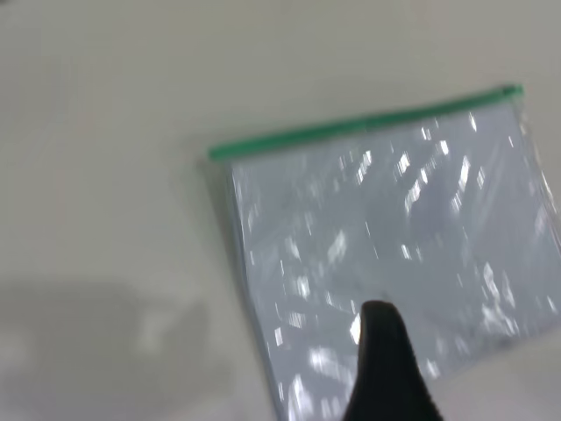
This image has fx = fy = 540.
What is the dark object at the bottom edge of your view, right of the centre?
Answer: It looks like a finger of my own gripper.
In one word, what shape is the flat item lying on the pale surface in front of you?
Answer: Rectangular
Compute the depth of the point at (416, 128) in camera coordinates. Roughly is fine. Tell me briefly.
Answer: Somewhere near 44cm.
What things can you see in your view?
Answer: I can see a clear plastic bag with a green strip along its top, a pale surface, and a dark gripper finger.
